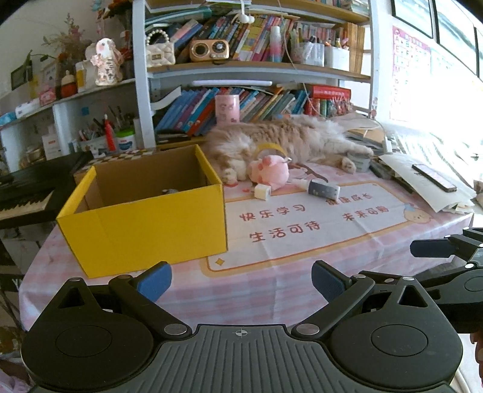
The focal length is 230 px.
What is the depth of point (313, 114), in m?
0.875
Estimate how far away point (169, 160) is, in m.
0.447
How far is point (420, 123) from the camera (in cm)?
125.0
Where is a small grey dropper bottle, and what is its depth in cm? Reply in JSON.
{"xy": [323, 189], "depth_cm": 48.4}
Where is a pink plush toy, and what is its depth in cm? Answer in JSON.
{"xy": [270, 172], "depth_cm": 50.0}
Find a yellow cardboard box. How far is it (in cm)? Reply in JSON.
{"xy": [145, 230], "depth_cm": 27.9}
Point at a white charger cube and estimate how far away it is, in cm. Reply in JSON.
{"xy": [262, 191], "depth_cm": 48.0}
